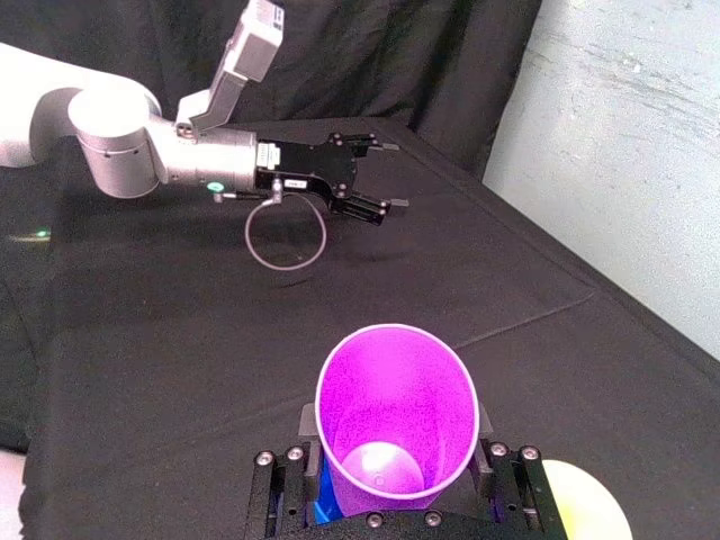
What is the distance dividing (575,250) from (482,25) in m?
0.48

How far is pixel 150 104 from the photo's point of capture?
1.279ft

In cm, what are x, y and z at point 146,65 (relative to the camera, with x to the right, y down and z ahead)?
(-35.1, -34.1, 70.8)

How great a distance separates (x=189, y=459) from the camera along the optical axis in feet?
1.04

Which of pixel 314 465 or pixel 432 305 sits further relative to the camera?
pixel 432 305

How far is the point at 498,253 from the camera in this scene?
0.57 m

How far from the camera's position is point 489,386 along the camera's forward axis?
40.3cm

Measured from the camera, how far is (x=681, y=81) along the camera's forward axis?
680mm

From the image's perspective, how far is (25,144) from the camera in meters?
0.36

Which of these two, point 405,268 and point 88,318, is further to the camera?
point 405,268

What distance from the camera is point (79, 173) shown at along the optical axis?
1.965 ft

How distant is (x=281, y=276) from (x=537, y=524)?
0.39 metres

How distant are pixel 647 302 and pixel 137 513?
844 millimetres

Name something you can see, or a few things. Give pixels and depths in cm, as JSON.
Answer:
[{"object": "purple cup", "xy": [396, 405], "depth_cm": 19.3}]

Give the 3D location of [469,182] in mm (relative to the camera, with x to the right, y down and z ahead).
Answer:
(174, -155, 729)

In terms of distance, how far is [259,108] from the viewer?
31.97 inches

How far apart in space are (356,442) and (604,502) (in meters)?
0.15

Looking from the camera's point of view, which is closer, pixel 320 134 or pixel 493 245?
pixel 493 245
